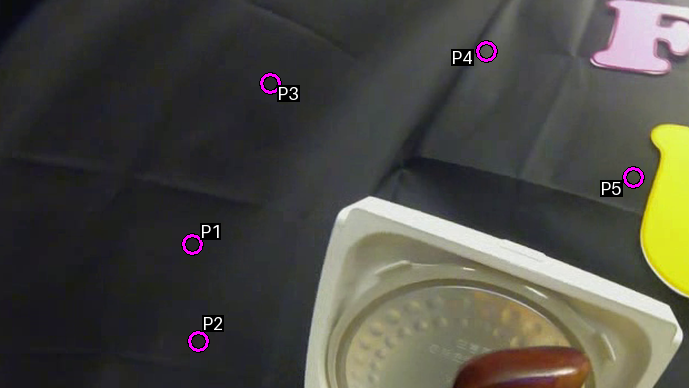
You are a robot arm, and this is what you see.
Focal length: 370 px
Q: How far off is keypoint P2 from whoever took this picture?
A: 64.0 cm
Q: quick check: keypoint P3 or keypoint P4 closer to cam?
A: keypoint P3
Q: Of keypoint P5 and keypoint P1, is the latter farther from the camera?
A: yes
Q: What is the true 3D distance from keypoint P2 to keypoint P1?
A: 22.3 cm
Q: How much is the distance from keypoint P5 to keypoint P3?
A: 65.9 cm
